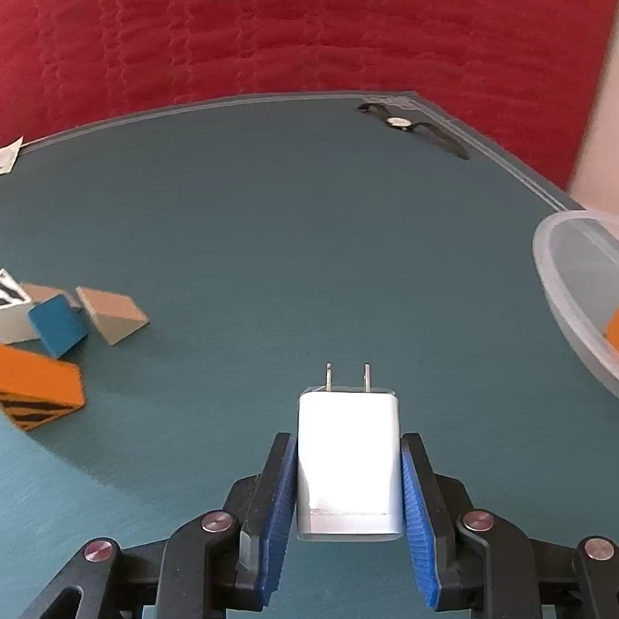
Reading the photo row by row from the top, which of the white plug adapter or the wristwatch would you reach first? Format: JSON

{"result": "the wristwatch"}

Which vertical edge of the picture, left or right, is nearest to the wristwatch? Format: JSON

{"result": "right"}

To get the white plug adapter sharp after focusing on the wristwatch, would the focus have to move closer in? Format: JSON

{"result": "yes"}

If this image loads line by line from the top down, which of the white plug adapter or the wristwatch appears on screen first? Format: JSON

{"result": "the wristwatch"}

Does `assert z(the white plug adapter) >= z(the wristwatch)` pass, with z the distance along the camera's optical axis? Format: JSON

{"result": "no"}

